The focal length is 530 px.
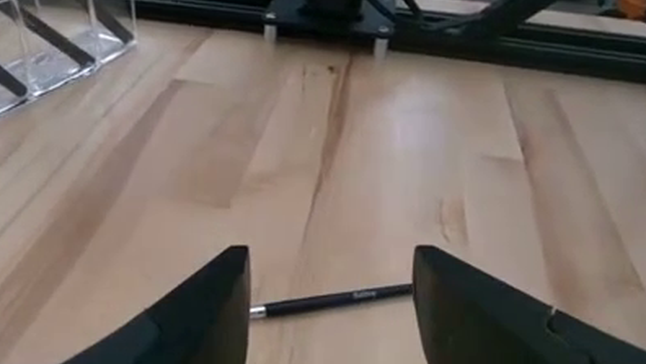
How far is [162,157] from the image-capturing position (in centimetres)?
34.7

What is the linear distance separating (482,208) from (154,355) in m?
0.299

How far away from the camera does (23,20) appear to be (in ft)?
1.197

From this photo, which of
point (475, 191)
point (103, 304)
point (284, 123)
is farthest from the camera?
point (284, 123)

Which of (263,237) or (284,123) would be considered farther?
(284,123)

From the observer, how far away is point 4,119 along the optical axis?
0.365 metres

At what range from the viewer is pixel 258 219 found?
30.7 cm

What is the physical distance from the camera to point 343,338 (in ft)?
0.812

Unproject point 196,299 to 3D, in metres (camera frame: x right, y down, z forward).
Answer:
(-0.019, 0.018, 0.079)

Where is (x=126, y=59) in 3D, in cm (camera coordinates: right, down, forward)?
(-17.6, -10.9, 46.0)

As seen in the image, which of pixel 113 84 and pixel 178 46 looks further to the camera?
pixel 178 46

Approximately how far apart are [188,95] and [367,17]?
8.07 inches

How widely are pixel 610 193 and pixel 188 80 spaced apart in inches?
12.83

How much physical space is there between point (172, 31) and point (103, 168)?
0.231 meters

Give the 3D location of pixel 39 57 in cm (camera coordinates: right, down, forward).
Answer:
(-21.5, -9.4, 38.5)

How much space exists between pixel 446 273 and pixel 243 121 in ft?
1.044

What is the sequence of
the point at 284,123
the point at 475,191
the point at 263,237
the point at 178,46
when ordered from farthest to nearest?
the point at 178,46
the point at 284,123
the point at 475,191
the point at 263,237

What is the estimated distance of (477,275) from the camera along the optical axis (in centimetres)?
9.1

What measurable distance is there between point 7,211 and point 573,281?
1.044ft

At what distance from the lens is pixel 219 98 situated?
0.417 metres

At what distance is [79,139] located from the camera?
1.160ft

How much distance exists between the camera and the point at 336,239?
0.301 metres
